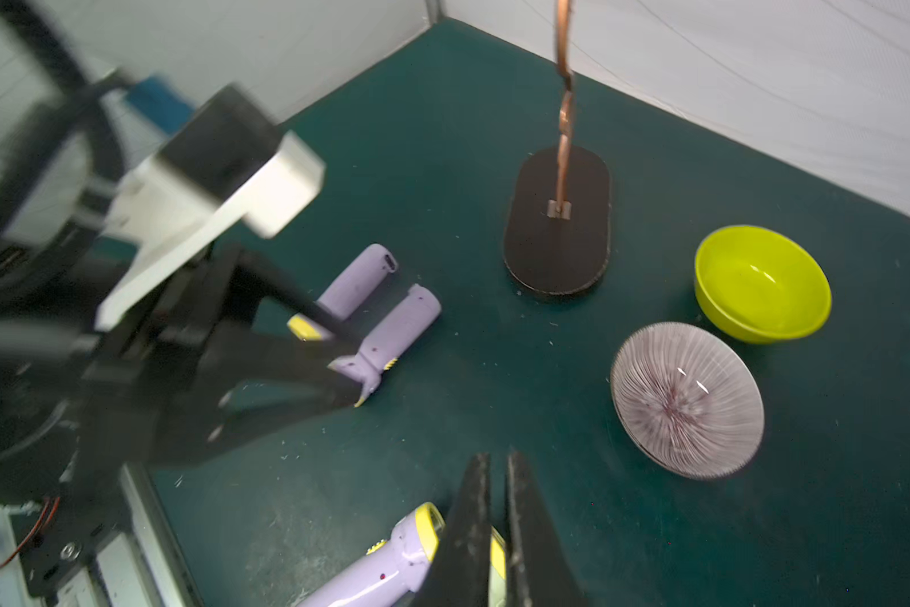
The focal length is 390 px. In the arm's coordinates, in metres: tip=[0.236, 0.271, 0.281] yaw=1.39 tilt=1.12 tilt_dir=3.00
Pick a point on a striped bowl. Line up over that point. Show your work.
Striped bowl: pixel (688, 399)
Spot straight below the gripper: (522, 542)
Error right in the picture: about 0.152 m
Error up in the picture: about 0.100 m
Picture right, in the arm's axes = (cos(yaw), sin(yaw)) = (cos(1.39), sin(1.39)) = (0.180, 0.984)
Picture up, in the arm's axes = (-sin(yaw), cos(yaw)) = (-0.984, 0.180)
Move = error right * picture right + error up * picture up = 0.152 * (0.180, 0.984) + 0.100 * (-0.984, 0.180) = (-0.071, 0.168) m
New position = tip + move = (0.236, 0.271) + (-0.071, 0.168) = (0.165, 0.439) m
Distance to move = sqrt((-0.071)^2 + 0.168^2) = 0.182 m
Lined up before the move (within 0.02 m)? 0.182 >= 0.02, so no
